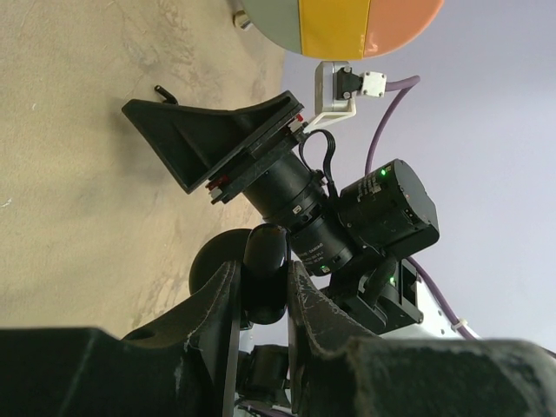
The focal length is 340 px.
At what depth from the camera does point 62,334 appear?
0.034 metres

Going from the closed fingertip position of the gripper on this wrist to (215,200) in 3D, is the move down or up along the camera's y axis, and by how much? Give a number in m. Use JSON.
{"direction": "up", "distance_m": 0.034}

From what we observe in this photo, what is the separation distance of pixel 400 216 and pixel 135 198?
0.758 ft

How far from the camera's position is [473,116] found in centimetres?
68.6

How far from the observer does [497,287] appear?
707 mm

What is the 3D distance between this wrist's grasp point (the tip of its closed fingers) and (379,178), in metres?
0.144

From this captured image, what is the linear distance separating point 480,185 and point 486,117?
13.8 cm

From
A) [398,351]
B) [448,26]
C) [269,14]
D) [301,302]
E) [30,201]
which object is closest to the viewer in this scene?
[398,351]

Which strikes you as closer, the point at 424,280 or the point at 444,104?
the point at 424,280

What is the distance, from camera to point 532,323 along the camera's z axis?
27.58 inches

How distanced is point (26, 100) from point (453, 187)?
0.722 meters

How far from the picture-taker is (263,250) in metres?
0.139

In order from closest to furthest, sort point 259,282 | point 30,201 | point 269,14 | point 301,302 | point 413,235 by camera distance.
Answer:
1. point 301,302
2. point 259,282
3. point 30,201
4. point 413,235
5. point 269,14

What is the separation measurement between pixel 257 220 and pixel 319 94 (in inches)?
19.19

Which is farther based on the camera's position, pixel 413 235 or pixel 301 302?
pixel 413 235

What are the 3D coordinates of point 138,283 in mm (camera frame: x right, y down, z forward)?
(-145, 73, 339)

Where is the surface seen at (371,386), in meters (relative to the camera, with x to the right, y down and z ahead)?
(0.009, 0.017, 0.032)

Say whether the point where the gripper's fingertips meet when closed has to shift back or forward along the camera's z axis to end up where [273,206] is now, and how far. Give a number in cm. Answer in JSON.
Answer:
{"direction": "forward", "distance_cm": 12.7}

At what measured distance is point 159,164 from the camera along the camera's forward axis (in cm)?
33.7

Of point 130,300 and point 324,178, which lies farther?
point 130,300

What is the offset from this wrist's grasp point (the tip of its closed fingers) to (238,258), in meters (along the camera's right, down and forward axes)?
(-0.013, -0.002, 0.019)

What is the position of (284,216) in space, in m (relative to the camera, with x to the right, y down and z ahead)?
(0.002, 0.004, 0.277)

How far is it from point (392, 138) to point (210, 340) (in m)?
0.716

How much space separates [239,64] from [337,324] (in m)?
0.484

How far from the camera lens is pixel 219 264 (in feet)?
0.549

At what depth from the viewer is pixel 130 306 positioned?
1.090 ft

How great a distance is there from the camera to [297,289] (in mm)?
106
